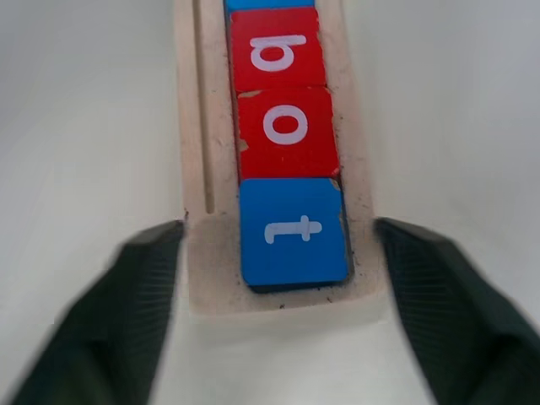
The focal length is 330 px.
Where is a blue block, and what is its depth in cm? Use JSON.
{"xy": [291, 227], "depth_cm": 9.4}
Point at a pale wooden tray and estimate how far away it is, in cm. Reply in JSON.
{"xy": [218, 290], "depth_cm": 9.6}
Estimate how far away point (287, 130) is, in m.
0.103
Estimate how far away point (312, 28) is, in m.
0.114
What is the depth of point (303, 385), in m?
0.104
